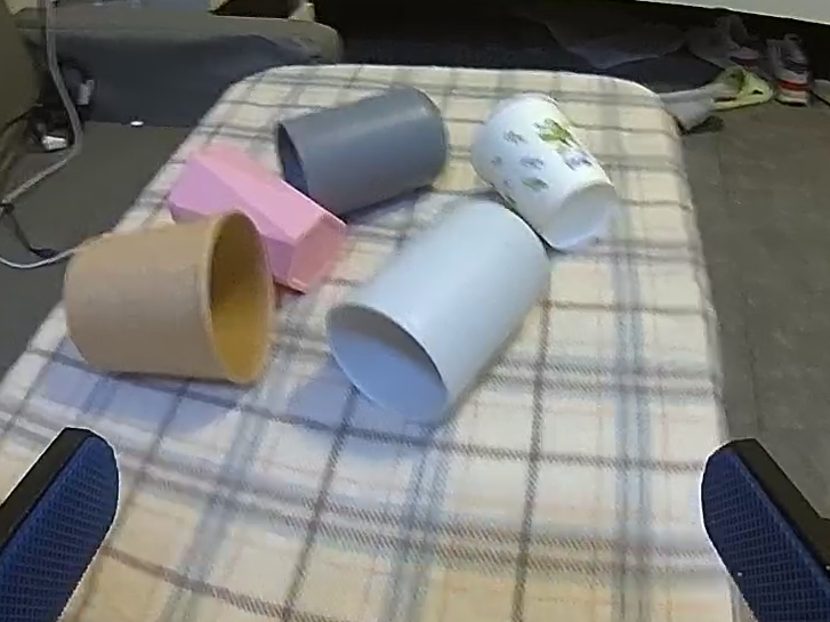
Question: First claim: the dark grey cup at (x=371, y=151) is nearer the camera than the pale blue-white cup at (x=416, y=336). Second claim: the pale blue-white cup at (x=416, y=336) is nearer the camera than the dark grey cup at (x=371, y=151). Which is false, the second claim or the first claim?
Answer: the first claim

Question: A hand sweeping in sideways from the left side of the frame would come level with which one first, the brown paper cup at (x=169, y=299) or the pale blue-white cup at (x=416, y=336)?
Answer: the brown paper cup

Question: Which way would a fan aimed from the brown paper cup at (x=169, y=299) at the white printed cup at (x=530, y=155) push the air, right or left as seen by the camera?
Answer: right

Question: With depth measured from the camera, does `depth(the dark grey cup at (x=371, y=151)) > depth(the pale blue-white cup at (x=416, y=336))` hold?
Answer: yes

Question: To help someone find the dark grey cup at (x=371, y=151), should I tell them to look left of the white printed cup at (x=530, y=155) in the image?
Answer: yes

